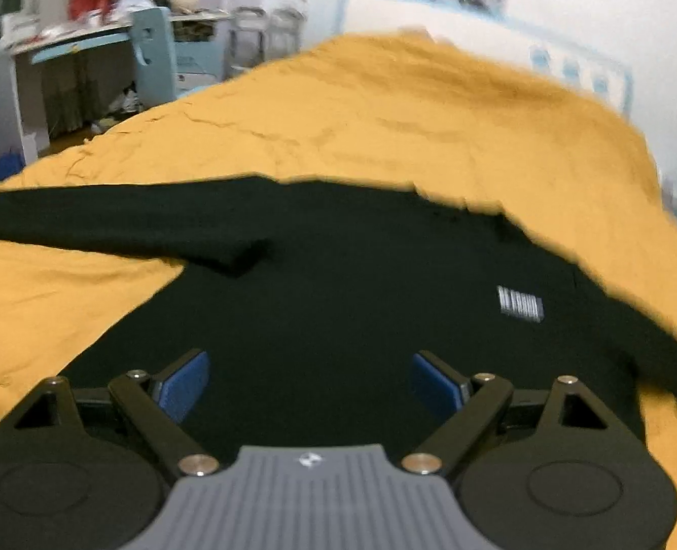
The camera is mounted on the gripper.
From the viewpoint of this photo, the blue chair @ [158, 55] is 1035 mm away.
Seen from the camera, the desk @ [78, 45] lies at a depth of 1430 mm.
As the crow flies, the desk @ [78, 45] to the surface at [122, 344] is 2128 mm.
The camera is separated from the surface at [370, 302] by 415 mm.
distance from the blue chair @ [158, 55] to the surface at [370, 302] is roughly 1186 mm
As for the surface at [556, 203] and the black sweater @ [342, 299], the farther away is the surface at [556, 203].
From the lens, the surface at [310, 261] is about 456 mm away.
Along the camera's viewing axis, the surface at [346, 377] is 328 mm out.
